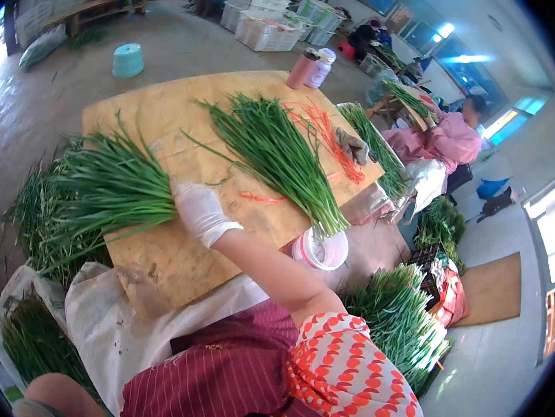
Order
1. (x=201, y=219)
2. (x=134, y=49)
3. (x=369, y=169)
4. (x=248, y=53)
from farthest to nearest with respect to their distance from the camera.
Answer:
(x=248, y=53)
(x=134, y=49)
(x=369, y=169)
(x=201, y=219)

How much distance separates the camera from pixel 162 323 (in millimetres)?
300

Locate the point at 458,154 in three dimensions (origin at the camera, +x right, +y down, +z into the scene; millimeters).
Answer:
(1294, -370, 1057)

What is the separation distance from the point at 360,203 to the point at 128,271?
0.983 metres

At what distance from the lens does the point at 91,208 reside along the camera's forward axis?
0.294 meters

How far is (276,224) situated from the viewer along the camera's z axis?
47.6cm

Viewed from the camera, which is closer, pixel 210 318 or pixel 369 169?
pixel 210 318

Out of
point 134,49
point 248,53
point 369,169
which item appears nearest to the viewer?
point 369,169

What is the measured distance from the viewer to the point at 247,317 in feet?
1.302

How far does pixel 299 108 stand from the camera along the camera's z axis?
707 mm

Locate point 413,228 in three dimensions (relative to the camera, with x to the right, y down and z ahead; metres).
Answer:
(1.157, 0.165, 1.543)

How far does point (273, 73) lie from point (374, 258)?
1.140 m

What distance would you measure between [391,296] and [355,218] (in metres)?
0.436

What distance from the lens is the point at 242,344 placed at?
0.302 m

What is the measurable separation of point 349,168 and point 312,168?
194 mm

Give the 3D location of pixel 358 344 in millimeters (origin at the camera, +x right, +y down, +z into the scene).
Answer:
(94, 152, 193)

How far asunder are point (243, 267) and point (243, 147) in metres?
0.323

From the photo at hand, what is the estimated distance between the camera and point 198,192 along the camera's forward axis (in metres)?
0.328

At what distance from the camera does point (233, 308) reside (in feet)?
1.258

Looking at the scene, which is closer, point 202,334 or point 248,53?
point 202,334

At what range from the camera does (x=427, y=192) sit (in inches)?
43.19

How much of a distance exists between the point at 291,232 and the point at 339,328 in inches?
11.26

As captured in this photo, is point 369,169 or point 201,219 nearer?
point 201,219
